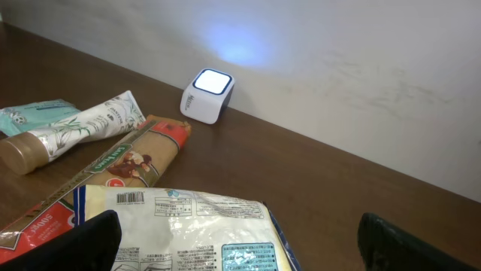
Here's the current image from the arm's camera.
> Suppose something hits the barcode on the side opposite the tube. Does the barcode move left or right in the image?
left
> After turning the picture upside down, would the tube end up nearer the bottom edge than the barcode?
yes
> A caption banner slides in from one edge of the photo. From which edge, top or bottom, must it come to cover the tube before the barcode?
top
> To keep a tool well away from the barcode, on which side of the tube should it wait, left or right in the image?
left
